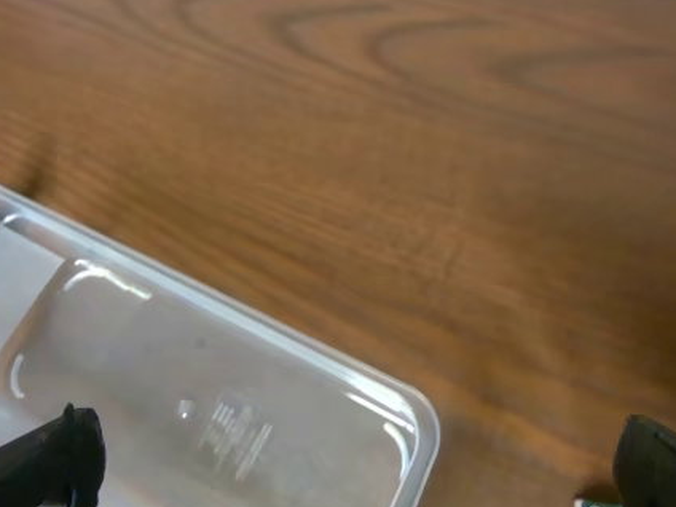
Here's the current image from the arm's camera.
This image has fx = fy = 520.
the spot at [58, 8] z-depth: 532 millimetres.
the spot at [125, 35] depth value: 488 millimetres.
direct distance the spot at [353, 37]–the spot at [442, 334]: 251 millimetres.
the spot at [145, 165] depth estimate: 417 millimetres.
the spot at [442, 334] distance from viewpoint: 303 millimetres.
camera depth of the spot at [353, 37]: 414 millimetres.
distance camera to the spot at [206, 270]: 363 millimetres.
